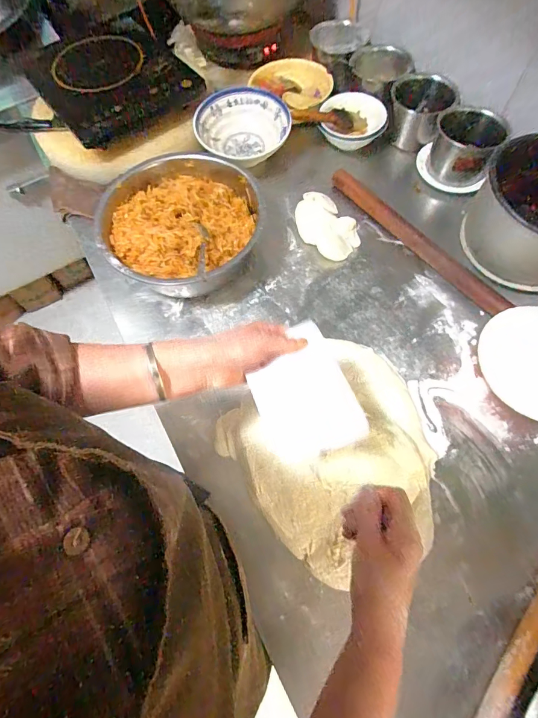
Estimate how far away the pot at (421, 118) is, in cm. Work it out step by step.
Opposite edges: (415, 73), (415, 152)
Actual size ≈ 17.6 cm
Size in the image = 152 - 73 = 79 px
Focal length ≈ 370 px
Distance = focal length × actual size / size in the image = 370 × 17.6 / 79 = 82.4 cm
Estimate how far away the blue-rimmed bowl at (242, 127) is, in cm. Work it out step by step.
Opposite edges: (192, 125), (292, 125)
Actual size ≈ 22.3 cm
Size in the image = 292 - 192 = 100 px
Distance = focal length × actual size / size in the image = 370 × 22.3 / 100 = 82.5 cm
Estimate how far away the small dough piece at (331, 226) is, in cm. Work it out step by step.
Opposite edges: (297, 203), (354, 251)
Actual size ≈ 15.0 cm
Size in the image = √((354 - 297)² + (251 - 203)²) = 75 px
Distance = focal length × actual size / size in the image = 370 × 15.0 / 75 = 74.0 cm
